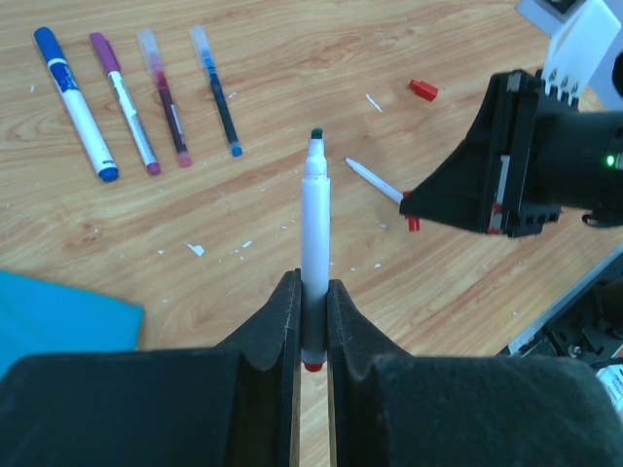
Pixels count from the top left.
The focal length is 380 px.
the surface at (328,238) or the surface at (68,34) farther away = surface at (68,34)
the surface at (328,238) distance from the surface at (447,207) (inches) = 7
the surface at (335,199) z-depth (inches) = 15
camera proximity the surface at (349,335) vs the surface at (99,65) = surface at (349,335)
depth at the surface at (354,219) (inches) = 15
